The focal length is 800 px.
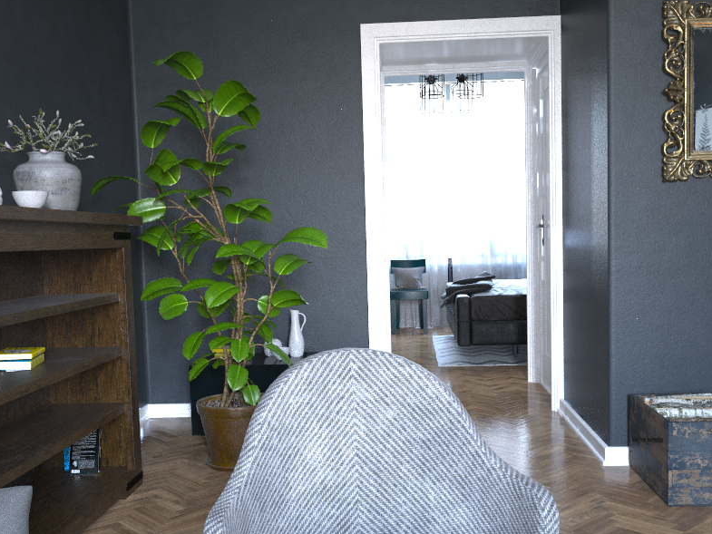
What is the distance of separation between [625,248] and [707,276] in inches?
14.8

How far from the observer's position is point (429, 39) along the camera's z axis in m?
4.69

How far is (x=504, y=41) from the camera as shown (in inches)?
196

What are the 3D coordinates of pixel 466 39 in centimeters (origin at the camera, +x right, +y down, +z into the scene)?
(64, -131, 468)

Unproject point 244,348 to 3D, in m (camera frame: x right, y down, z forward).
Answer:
(-0.51, 0.37, 3.64)

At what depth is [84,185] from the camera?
4.07 metres

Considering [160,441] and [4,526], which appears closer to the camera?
[4,526]

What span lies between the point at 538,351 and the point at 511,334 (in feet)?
2.74

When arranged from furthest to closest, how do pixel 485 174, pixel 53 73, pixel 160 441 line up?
pixel 485 174 → pixel 160 441 → pixel 53 73

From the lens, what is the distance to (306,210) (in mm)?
4784

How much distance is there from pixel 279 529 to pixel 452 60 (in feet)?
14.5

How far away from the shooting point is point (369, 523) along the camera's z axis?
1.66 m

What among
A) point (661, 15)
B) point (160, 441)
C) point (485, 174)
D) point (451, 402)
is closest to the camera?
point (451, 402)

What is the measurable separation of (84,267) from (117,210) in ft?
3.63

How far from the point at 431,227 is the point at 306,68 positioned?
15.3 ft

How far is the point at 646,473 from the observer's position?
3.28m

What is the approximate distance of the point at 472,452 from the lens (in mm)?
1601

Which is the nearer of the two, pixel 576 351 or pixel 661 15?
pixel 661 15

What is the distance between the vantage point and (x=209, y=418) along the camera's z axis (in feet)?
11.9

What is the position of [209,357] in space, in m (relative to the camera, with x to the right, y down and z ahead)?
(-0.85, 0.52, 4.62)

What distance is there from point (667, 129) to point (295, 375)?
8.17ft

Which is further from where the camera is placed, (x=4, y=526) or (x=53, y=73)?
(x=53, y=73)

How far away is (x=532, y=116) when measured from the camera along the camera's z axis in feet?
18.2
